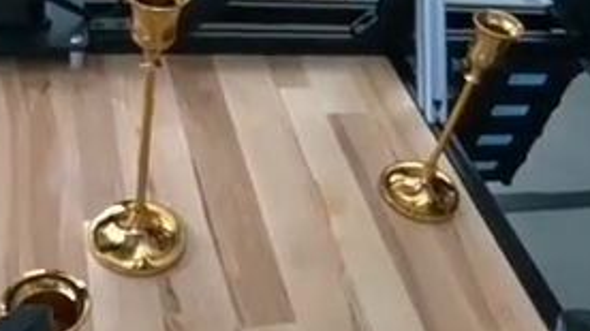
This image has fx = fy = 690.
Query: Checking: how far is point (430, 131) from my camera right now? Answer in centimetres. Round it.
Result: 66 centimetres.
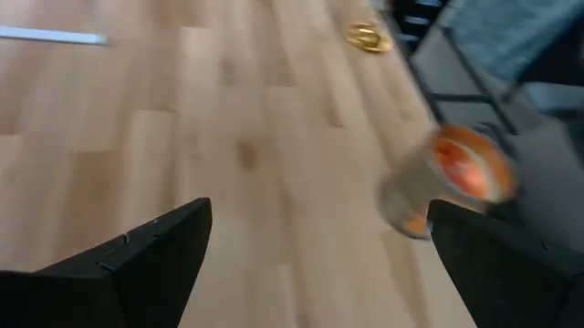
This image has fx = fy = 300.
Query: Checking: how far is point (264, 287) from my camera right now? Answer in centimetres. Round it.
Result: 24 centimetres.
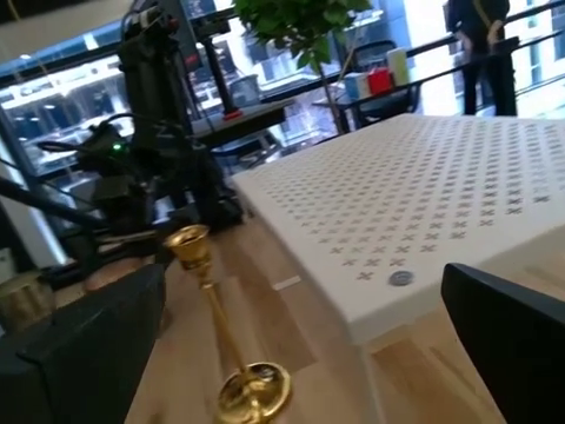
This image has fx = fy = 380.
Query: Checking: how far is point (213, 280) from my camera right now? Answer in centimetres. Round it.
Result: 54 centimetres.
